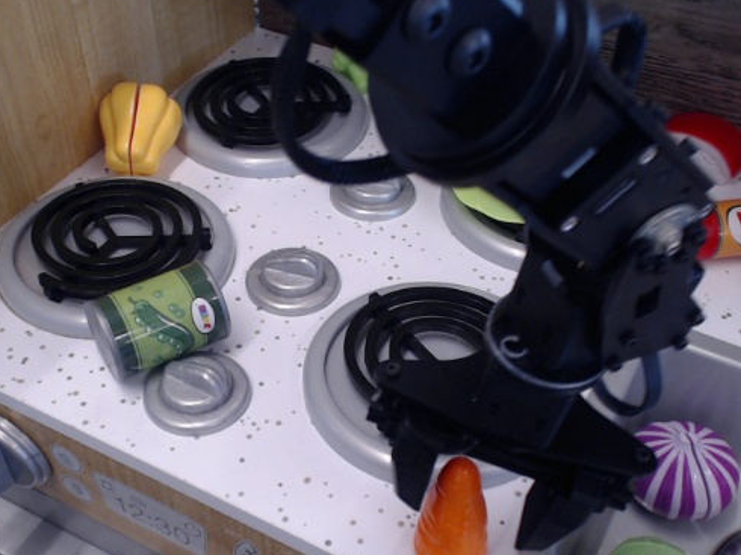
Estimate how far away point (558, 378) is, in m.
0.28
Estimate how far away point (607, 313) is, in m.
0.24
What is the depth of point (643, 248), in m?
0.22
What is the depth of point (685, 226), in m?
0.23
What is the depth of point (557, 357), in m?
0.27
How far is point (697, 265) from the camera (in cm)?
26.5
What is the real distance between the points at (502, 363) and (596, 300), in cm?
3.9
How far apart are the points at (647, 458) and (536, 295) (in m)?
0.09
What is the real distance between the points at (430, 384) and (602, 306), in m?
0.10
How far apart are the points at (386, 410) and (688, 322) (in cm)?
11.5
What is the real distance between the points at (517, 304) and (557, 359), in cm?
2.1
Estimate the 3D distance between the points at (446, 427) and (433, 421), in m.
0.005
